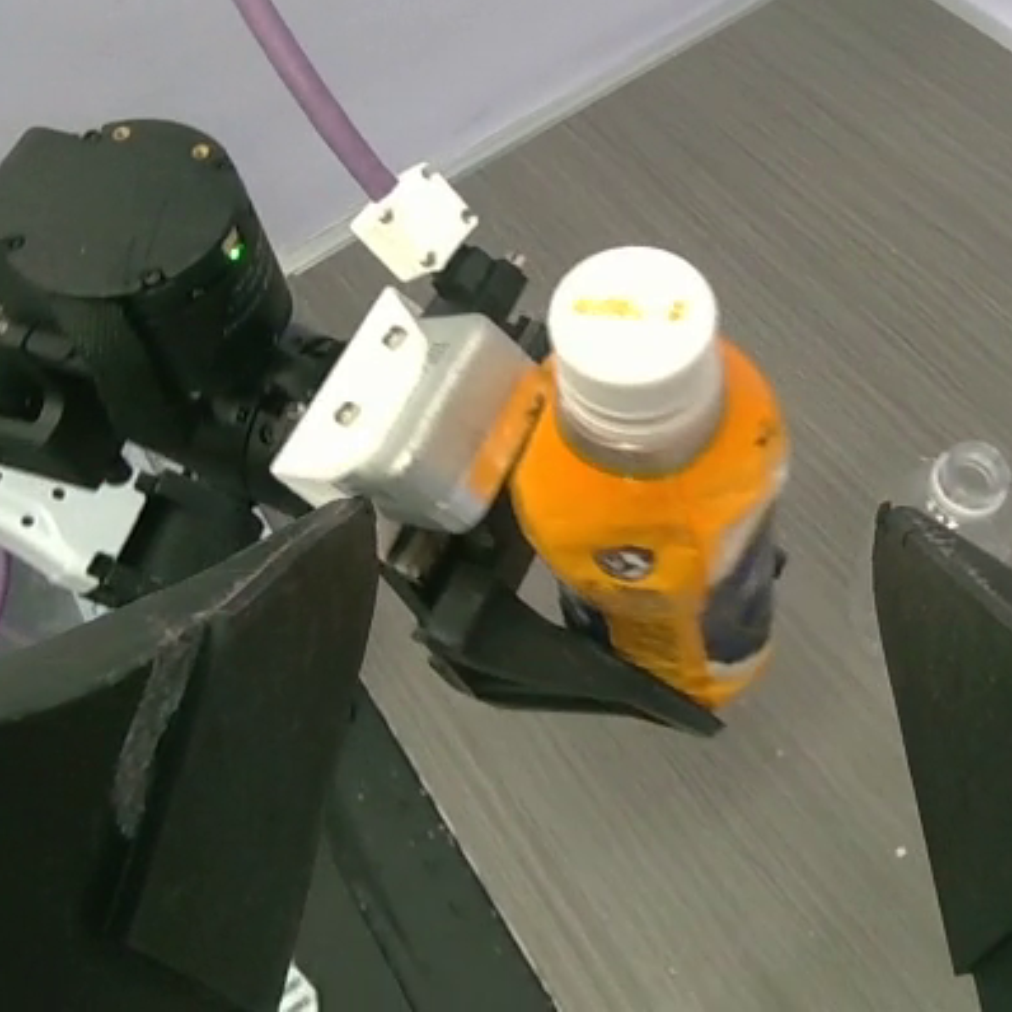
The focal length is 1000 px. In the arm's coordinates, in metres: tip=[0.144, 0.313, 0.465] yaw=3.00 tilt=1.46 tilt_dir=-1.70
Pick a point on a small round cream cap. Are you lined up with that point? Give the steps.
Small round cream cap: pixel (634, 326)
Where the gripper would land if it went straight down: (717, 899)
Offset right in the picture ≈ 0.002 m
Offset up in the picture ≈ 0.037 m
Picture right, in the arm's axes = (cos(yaw), sin(yaw)) = (cos(3.00), sin(3.00)) = (-0.990, 0.141)
Picture up, in the arm's axes = (-sin(yaw), cos(yaw)) = (-0.141, -0.990)
Move = offset right · picture right + offset up · picture up = 0.002 · (-0.990, 0.141) + 0.037 · (-0.141, -0.990) = (-0.007, -0.036) m
New position = tip + move = (0.144, 0.313) + (-0.007, -0.036) = (0.137, 0.277) m
Length of the move = √((-0.007)² + (-0.036)²) = 0.037 m
Lined up (within 0.02 m)? 0.037 ≥ 0.02, so no
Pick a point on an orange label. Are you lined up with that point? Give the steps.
Orange label: pixel (647, 530)
Where the gripper would land if it went straight down: (717, 899)
Offset right in the picture ≈ 0.000 m
Offset up in the picture ≈ 0.019 m
Picture right, in the arm's axes = (cos(yaw), sin(yaw)) = (cos(3.00), sin(3.00)) = (-0.990, 0.141)
Picture up, in the arm's axes = (-sin(yaw), cos(yaw)) = (-0.141, -0.990)
Move = offset right · picture right + offset up · picture up = 0.000 · (-0.990, 0.141) + 0.019 · (-0.141, -0.990) = (-0.003, -0.019) m
New position = tip + move = (0.144, 0.313) + (-0.003, -0.019) = (0.141, 0.294) m
Length of the move = √((-0.003)² + (-0.019)²) = 0.019 m
Lined up (within 0.02 m)? 0.019 < 0.02, so yes
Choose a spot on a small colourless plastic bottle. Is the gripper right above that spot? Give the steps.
Small colourless plastic bottle: pixel (970, 481)
Where the gripper would land if it went straight down: (717, 899)
Offset right in the picture ≈ 0.120 m
Offset up in the picture ≈ 0.138 m
Picture right, in the arm's axes = (cos(yaw), sin(yaw)) = (cos(3.00), sin(3.00)) = (-0.990, 0.141)
Picture up, in the arm's axes = (-sin(yaw), cos(yaw)) = (-0.141, -0.990)
Move = offset right · picture right + offset up · picture up = 0.120 · (-0.990, 0.141) + 0.138 · (-0.141, -0.990) = (-0.138, -0.120) m
New position = tip + move = (0.144, 0.313) + (-0.138, -0.120) = (0.006, 0.193) m
Length of the move = √((-0.138)² + (-0.120)²) = 0.183 m
Lined up (within 0.02 m)? 0.183 ≥ 0.02, so no
